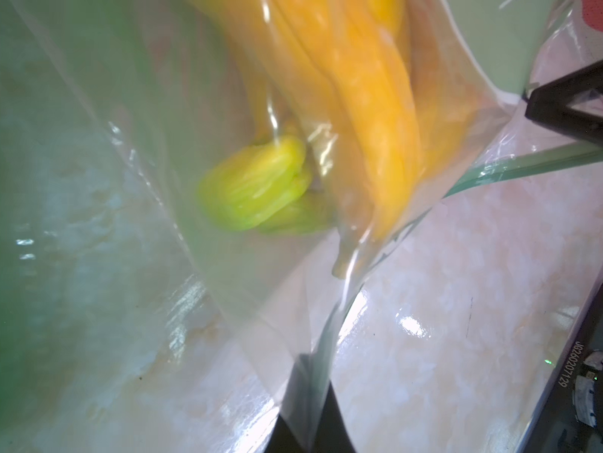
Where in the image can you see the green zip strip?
(501, 173)

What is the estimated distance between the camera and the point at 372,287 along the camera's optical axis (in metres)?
0.177

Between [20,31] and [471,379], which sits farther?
[471,379]

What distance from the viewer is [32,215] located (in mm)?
131

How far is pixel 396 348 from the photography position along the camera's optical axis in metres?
0.179

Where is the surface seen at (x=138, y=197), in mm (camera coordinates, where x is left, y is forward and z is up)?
(90, 144, 15)

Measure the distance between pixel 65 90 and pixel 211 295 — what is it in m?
0.129

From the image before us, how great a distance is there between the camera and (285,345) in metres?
0.159

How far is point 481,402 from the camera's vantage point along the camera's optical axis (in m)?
0.195

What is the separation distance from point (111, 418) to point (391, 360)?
165 mm

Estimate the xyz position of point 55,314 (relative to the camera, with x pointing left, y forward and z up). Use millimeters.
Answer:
(122, 131, -41)

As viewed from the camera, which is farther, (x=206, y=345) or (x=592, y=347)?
(x=592, y=347)

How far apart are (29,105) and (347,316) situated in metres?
0.209

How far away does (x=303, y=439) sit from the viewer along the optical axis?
0.198 feet

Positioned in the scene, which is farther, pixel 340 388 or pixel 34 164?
pixel 340 388

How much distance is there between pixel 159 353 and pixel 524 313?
280 mm

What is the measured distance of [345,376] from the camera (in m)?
0.168

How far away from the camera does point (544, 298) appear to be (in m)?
0.221
